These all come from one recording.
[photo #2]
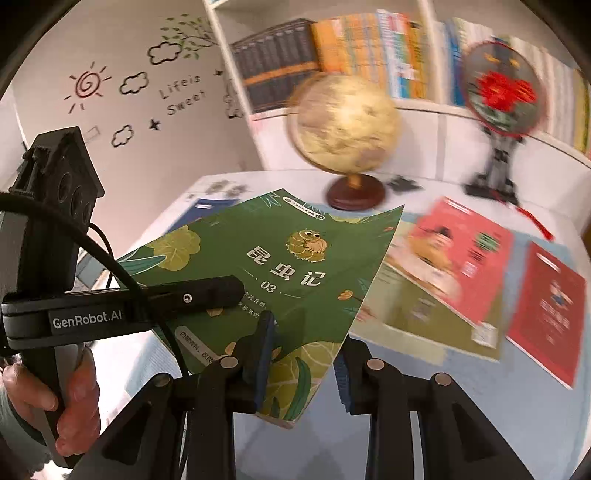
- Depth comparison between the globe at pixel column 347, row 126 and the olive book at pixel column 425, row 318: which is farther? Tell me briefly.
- The globe, I'd say.
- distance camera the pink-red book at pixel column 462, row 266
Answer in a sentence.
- The pink-red book at pixel column 462, row 266 sits about 0.26 meters away.
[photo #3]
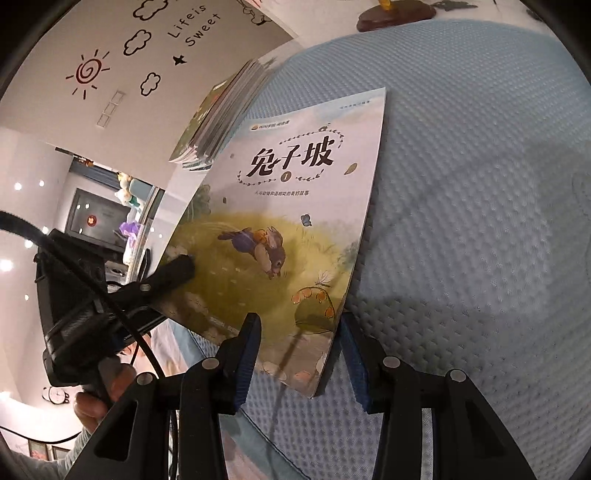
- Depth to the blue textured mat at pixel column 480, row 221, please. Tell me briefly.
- 0.08 meters or so.
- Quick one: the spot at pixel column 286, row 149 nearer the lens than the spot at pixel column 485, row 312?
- No
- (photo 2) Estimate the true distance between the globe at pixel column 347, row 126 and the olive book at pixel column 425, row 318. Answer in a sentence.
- The distance is about 0.28 meters.
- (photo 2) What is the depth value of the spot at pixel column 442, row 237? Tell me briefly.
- Estimated at 0.30 meters.
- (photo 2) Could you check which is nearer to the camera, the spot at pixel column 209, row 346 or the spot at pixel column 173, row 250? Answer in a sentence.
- The spot at pixel column 209, row 346 is the nearer one.
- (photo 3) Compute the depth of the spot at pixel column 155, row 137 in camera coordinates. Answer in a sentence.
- The depth is 1.06 meters.
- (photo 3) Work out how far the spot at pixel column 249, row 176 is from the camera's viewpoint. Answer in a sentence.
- It's roughly 0.19 meters from the lens.
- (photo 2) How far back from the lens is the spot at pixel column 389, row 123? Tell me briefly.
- 0.28 meters or so.
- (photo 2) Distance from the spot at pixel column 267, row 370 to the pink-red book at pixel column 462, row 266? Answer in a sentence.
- I'd say 0.30 meters.
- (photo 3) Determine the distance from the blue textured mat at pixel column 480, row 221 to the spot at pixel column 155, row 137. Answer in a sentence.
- It comes to 1.58 meters.
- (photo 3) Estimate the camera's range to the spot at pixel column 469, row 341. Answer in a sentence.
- I'd estimate 0.07 meters.
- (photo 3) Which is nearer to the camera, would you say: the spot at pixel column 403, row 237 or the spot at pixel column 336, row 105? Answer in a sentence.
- The spot at pixel column 403, row 237 is closer.
